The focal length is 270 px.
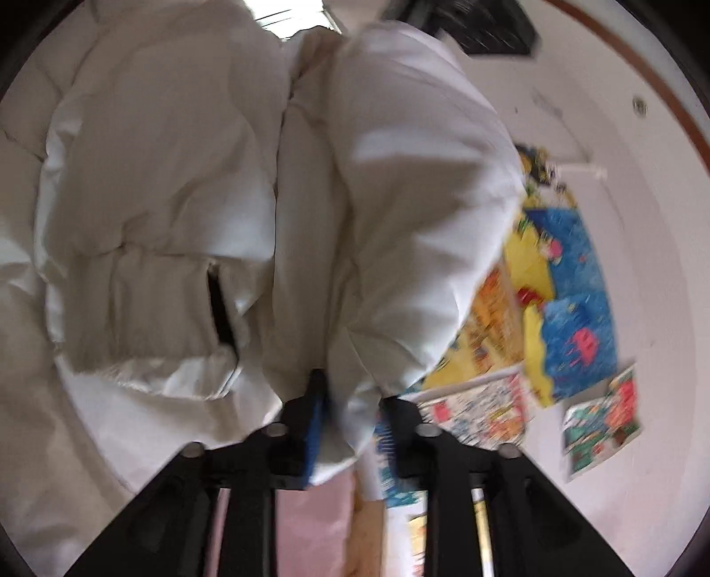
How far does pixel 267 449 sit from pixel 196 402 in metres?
0.07

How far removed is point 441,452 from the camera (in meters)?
0.07

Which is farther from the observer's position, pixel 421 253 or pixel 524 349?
pixel 524 349

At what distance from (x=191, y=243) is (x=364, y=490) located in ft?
2.09

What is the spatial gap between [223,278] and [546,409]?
0.74 metres

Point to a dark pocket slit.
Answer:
(219, 311)

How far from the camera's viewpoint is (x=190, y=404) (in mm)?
111

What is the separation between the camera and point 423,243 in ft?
0.33

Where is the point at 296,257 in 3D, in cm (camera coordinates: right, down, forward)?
(-2.6, -2.4, 12.9)

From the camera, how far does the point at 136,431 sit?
0.288 ft

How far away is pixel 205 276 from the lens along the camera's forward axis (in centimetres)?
11.2

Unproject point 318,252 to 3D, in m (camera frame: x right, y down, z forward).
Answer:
(-0.015, -0.027, 0.130)

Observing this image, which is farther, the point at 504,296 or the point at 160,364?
the point at 504,296

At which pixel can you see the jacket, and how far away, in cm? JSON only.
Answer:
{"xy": [221, 178], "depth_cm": 11.0}

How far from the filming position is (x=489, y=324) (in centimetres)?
58.1

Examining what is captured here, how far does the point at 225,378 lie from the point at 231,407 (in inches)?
0.73

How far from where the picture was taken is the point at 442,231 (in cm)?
10.0

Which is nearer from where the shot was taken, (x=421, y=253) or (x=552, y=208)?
(x=421, y=253)

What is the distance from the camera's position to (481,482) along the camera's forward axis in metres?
0.06
